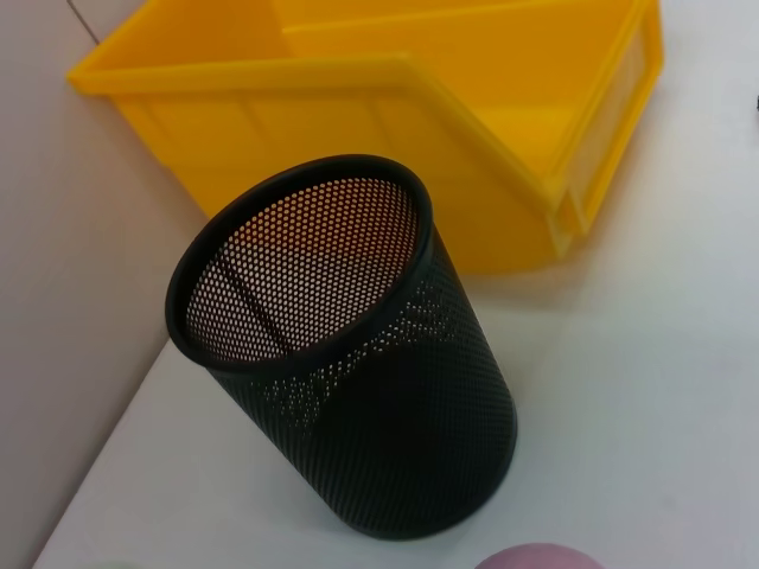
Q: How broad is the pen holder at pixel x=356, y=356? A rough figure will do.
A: About 8 centimeters.
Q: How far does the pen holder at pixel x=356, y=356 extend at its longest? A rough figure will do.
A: About 13 centimeters.
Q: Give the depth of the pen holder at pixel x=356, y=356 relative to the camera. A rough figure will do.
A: About 18 centimeters.
